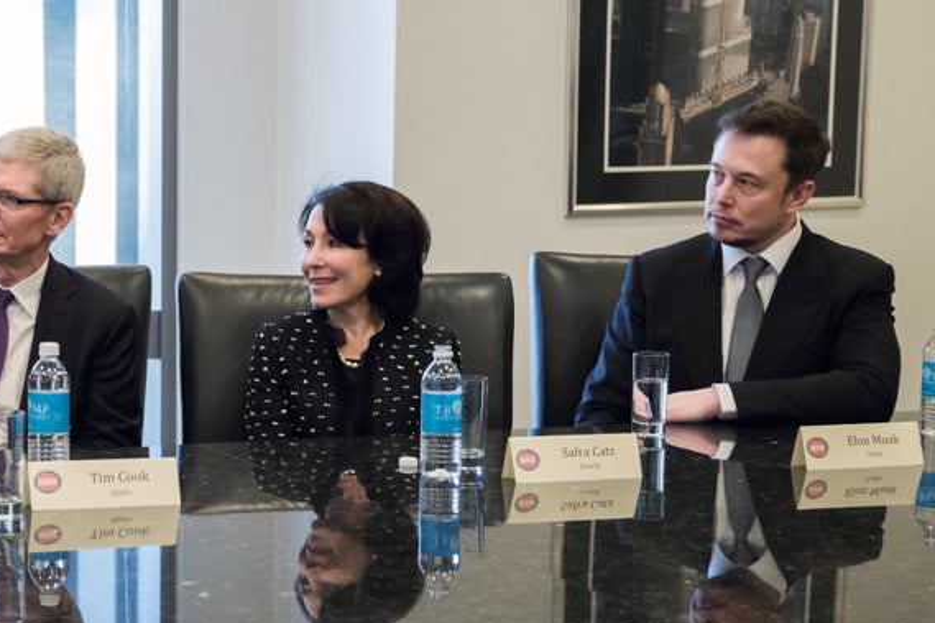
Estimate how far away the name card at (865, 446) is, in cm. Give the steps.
Opposite edges: (793, 450), (921, 443)
Physical size ≈ 21.8 cm
Size in the image = √((921 - 793)² + (450 - 443)²) = 128 px
Focal length ≈ 1570 px
Distance = focal length · physical size / size in the image = 1570 · 21.8 / 128 = 267.4 cm
